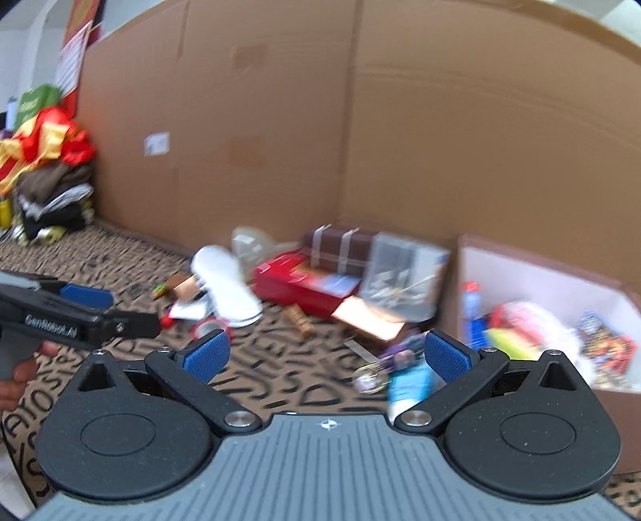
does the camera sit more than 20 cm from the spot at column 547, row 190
Yes.

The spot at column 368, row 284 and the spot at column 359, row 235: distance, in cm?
7.5 cm.

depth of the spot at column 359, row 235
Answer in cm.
40.9 cm.

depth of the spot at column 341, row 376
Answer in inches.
12.0 in.

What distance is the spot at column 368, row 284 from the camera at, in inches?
14.6 in.

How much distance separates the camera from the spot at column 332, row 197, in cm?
44.5 cm.

